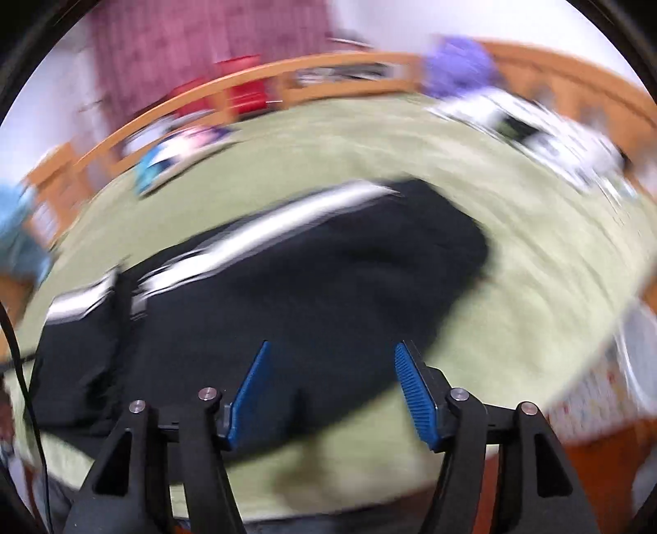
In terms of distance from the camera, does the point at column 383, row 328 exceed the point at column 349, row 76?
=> no
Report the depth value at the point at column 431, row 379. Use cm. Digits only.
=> 8.5
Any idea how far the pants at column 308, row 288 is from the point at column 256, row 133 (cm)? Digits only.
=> 76.0
